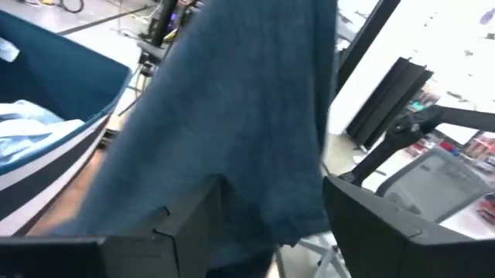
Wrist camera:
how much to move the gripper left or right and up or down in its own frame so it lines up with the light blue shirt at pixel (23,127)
Left: 0.346 metres / down: 0.051 metres
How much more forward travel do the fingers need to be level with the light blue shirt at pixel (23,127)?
0.255 metres
